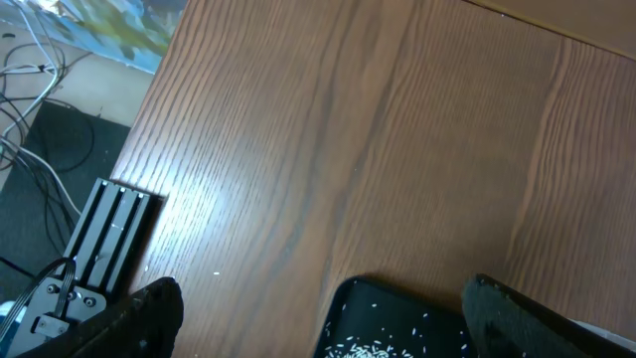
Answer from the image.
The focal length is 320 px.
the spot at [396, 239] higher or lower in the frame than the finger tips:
higher
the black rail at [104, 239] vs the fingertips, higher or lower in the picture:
higher
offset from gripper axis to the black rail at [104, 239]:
left: 22.1 centimeters and down: 12.7 centimeters
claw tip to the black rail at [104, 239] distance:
32.1 centimeters
